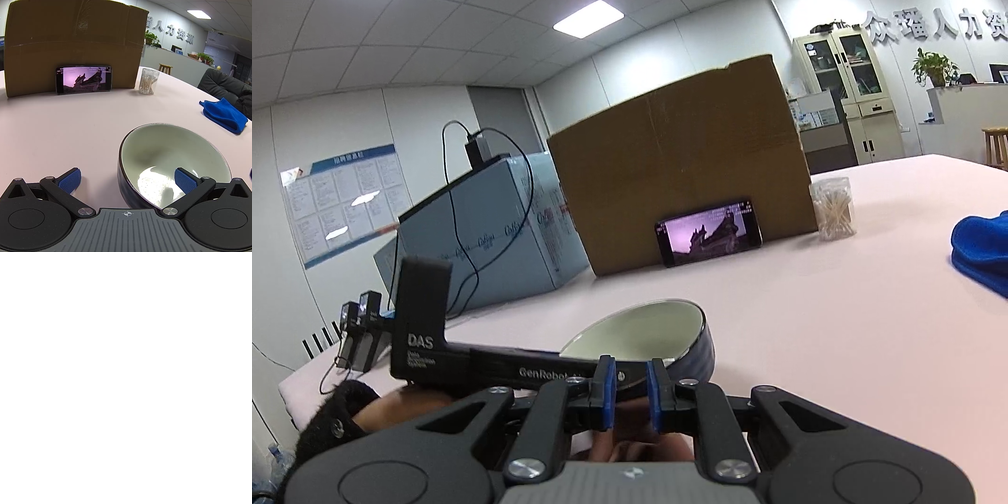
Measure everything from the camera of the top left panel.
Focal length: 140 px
the bare table at column 50, row 126 depth beyond point column 20, row 187 (meters): 0.165
Euclidean the cardboard box at column 74, row 42–the bare table at column 50, row 126 (meters): 0.251
closer: the phone at column 84, row 80 or the bowl at column 167, row 155: bowl
the cardboard box at column 74, row 42 observed depth (meters): 0.335
point column 225, row 90 or the folded blue cloth at column 225, row 114 farther away: point column 225, row 90
